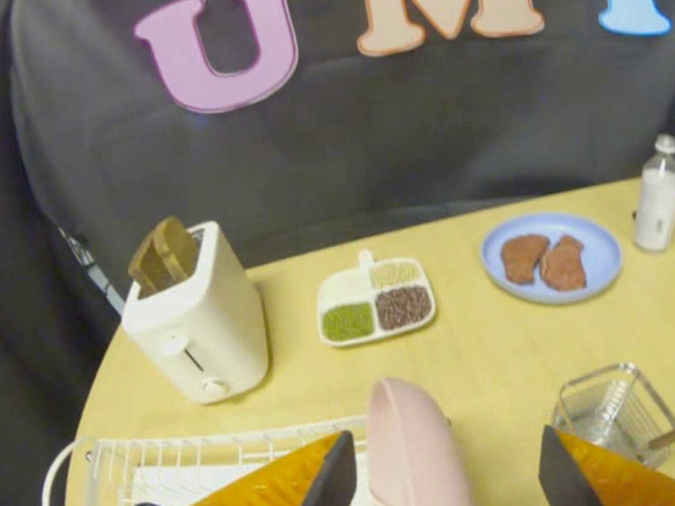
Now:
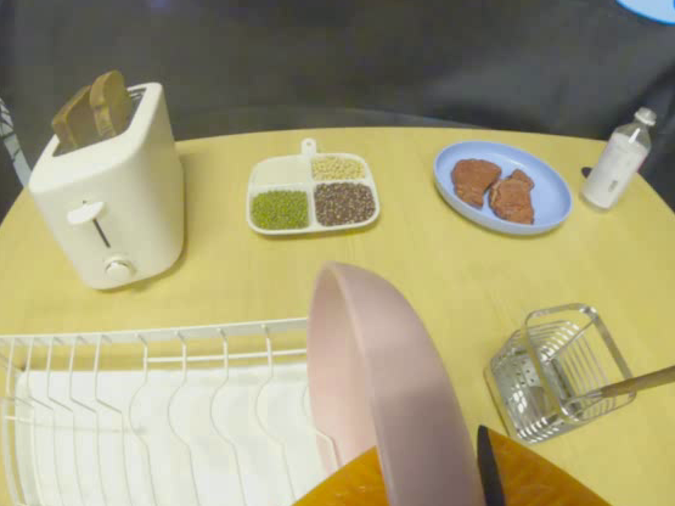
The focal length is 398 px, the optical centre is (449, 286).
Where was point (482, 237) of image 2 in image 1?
[537, 312]
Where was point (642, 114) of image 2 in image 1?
[661, 143]
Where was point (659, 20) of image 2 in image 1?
[653, 32]
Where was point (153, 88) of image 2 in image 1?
[210, 227]
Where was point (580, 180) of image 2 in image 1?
[630, 227]
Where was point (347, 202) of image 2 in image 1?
[405, 305]
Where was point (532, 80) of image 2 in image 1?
[559, 137]
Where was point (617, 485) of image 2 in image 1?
out of view
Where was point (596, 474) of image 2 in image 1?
out of view
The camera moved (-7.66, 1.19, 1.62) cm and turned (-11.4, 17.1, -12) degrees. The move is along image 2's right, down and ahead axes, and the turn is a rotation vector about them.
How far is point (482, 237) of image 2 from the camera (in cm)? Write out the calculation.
Same point in image 1: (537, 312)
Lens distortion: too large to triangulate
Depth by eye ≈ 49.1 cm
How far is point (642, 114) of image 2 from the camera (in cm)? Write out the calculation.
Same point in image 1: (661, 143)
Lens distortion: too large to triangulate
Depth by eye ≈ 47.8 cm
